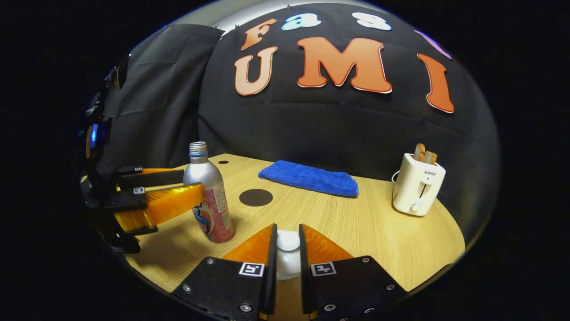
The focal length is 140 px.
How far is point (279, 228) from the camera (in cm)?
25.7
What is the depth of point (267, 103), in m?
0.58
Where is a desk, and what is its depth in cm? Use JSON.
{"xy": [365, 227], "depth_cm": 25.0}
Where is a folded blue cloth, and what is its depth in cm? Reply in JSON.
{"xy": [309, 178], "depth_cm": 47.1}
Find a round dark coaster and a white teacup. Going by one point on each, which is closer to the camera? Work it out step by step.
Round dark coaster: pixel (255, 197), depth ~ 37.1 cm
White teacup: pixel (287, 265), depth ~ 8.7 cm
Comparison: 8.7 < 37.1
Closer to the camera: white teacup
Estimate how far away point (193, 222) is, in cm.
23.9
